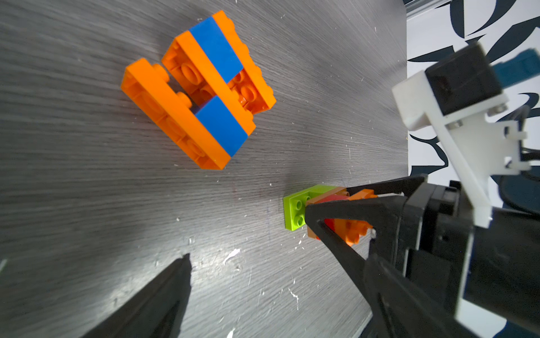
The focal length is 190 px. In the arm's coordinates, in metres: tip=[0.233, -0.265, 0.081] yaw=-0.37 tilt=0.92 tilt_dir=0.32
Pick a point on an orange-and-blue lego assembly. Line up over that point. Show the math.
Orange-and-blue lego assembly: at (207, 59)
Where the gripper would land: (211, 239)
Gap right in the image ≈ -0.022 m
Gap up in the image ≈ 0.108 m
Image right, in the arm's axes = (cos(yaw), sin(yaw)) = (cos(-0.37), sin(-0.37)) = (0.932, -0.362)
Image up, in the arm's axes = (-sin(yaw), cos(yaw)) = (0.362, 0.932)
Move = gap right · image right + gap up · image up = -0.022 · (0.932, -0.362) + 0.108 · (0.362, 0.932) = (0.019, 0.109) m
New position = tip + move = (0.233, -0.265) + (0.019, 0.109) = (0.252, -0.156) m
Distance to move = √(0.019² + 0.109²) = 0.111 m
Lined up already (within 0.02 m)? 0.111 ≥ 0.02, so no
